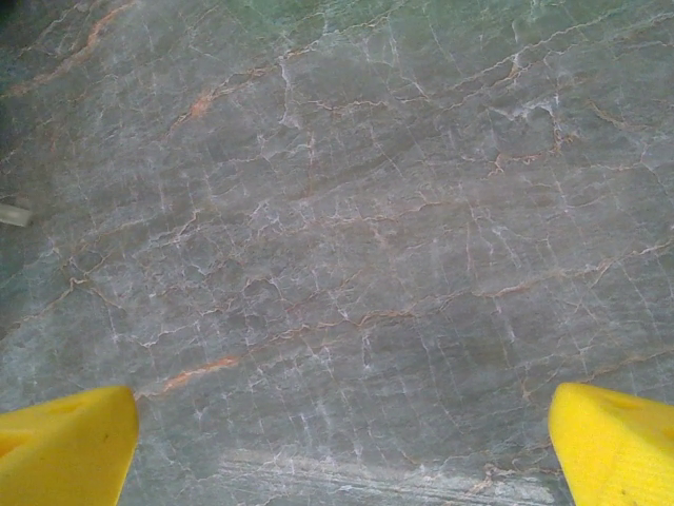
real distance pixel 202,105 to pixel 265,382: 18.3 centimeters.
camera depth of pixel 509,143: 22.2 centimeters.
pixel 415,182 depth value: 23.3 centimeters.
